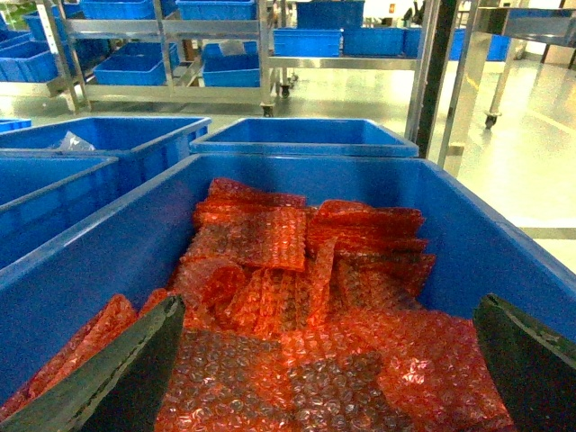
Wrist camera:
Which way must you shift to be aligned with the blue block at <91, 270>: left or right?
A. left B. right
A
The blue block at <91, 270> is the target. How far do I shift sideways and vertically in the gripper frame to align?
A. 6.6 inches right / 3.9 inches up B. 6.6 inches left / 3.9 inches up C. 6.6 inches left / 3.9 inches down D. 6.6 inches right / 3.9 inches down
C
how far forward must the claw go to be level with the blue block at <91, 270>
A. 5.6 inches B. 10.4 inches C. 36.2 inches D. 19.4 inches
A
